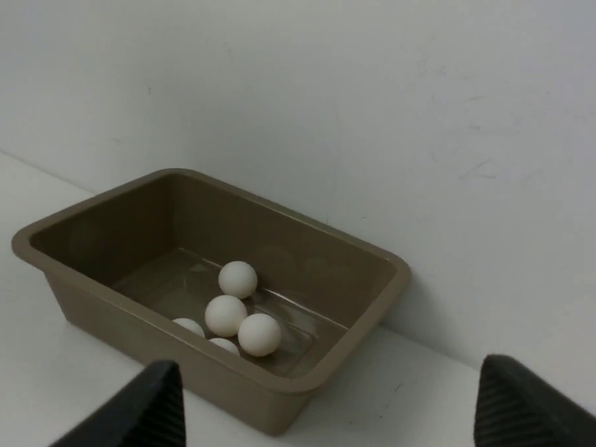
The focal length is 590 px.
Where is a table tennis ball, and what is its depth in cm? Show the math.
Location: (261, 327)
Edges: (259, 313), (259, 356)
Span in pixels = 356 - 313 = 43 px
Actual span ≈ 3.9 cm
Distance = focal length × actual span / span in pixels = 590 × 3.9 / 43 = 53.5 cm
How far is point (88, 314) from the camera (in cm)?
53.5
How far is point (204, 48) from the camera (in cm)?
61.9
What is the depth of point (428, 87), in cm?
52.3
